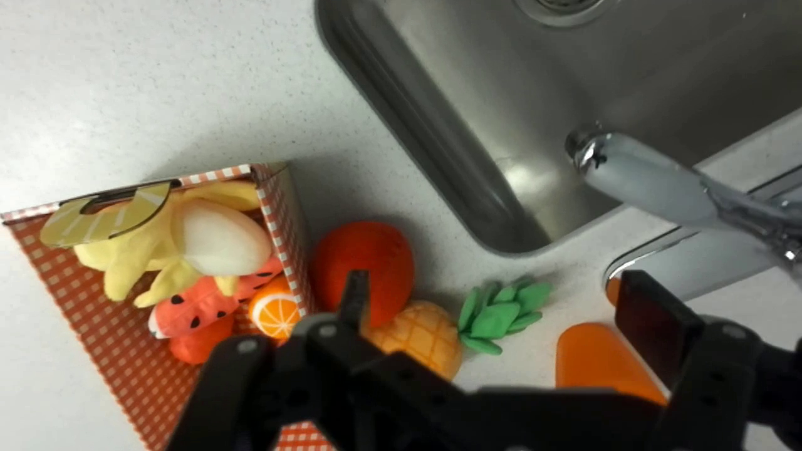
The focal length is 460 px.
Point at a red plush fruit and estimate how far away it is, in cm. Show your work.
Pixel: (366, 245)
Edges: (315, 252), (411, 287)
Apparent size = √((411 - 315)² + (287 - 252)²) = 102 px
Real size ≈ 7.6 cm
Depth = focal length × real size / apparent size = 460 × 7.6 / 102 = 34.3 cm
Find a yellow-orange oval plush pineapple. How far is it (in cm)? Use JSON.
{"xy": [418, 334], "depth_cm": 34.8}
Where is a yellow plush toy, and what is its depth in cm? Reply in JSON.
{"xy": [198, 240], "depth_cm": 29.6}
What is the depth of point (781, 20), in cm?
41.2
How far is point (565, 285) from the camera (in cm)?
38.7
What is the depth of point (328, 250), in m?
0.326
